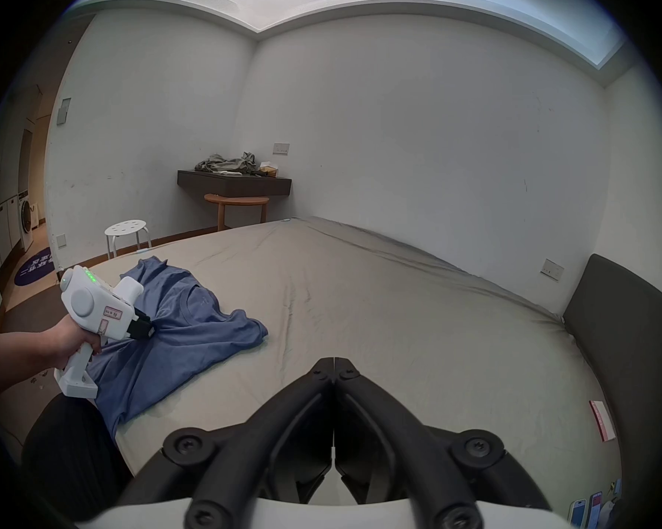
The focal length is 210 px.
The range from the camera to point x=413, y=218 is 125.1 centimeters.
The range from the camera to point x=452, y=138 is 98.2 centimeters.
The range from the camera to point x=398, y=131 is 113.2 centimeters.
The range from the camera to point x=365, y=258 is 97.6 centimeters.
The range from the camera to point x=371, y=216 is 139.0 centimeters.
